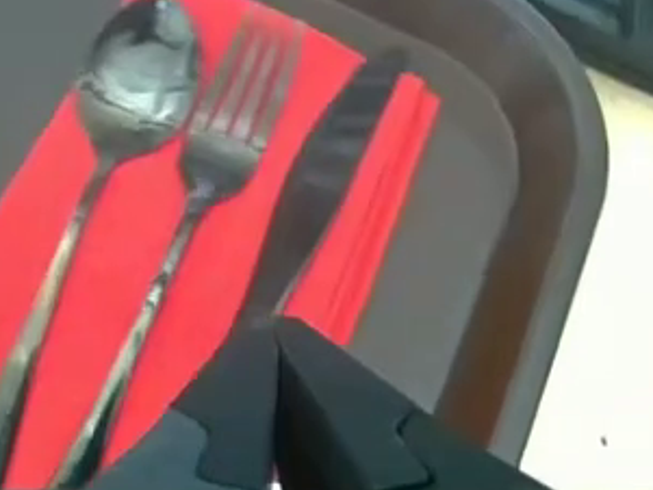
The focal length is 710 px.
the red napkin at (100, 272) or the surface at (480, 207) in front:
The red napkin at (100, 272)
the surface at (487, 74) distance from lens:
262 mm
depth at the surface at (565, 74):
259 mm
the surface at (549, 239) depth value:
239 mm
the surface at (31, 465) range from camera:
184 mm
